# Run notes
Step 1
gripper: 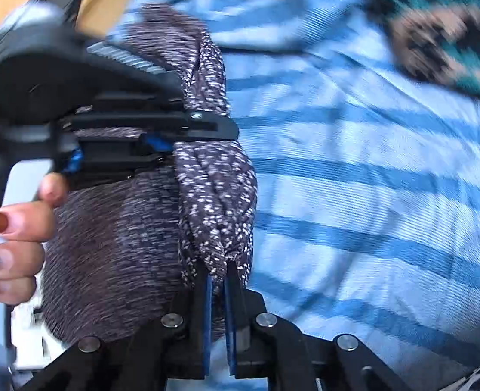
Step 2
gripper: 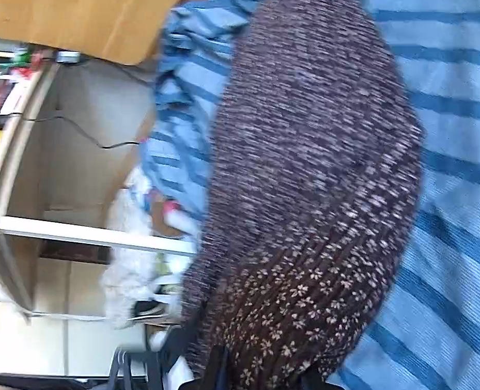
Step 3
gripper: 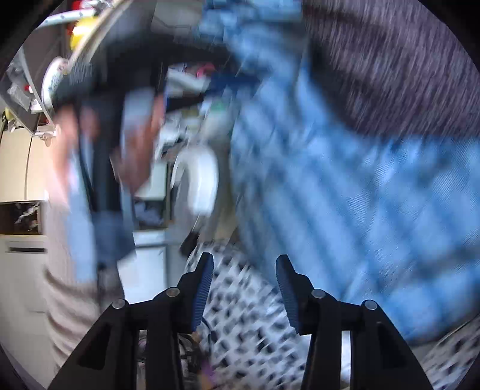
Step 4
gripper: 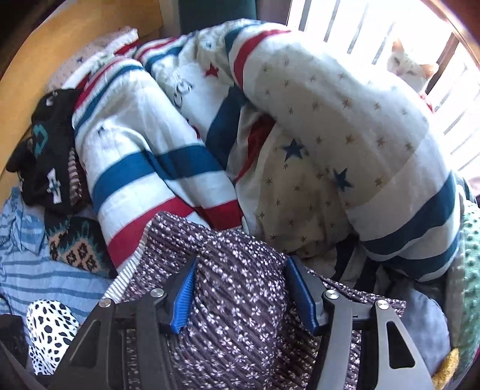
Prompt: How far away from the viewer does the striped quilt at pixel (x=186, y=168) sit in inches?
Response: 8.8

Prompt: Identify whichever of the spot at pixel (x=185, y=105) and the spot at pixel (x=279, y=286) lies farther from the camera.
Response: spot at pixel (x=185, y=105)

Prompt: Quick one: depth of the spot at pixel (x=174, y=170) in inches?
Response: 8.9

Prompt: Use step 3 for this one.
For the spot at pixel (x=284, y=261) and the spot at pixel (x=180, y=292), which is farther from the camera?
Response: spot at pixel (x=284, y=261)

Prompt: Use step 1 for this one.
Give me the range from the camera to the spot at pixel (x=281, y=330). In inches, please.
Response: 2.8

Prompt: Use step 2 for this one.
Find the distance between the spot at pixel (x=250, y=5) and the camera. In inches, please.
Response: 12.3

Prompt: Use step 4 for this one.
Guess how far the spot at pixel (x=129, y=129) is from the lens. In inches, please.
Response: 8.4

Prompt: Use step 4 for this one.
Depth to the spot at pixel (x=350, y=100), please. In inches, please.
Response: 5.4

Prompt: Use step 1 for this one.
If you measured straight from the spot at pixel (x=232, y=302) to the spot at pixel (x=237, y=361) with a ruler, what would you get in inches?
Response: 1.0

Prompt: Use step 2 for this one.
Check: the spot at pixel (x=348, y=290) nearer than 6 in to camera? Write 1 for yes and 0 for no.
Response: 1

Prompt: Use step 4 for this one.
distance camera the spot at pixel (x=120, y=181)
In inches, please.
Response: 7.5

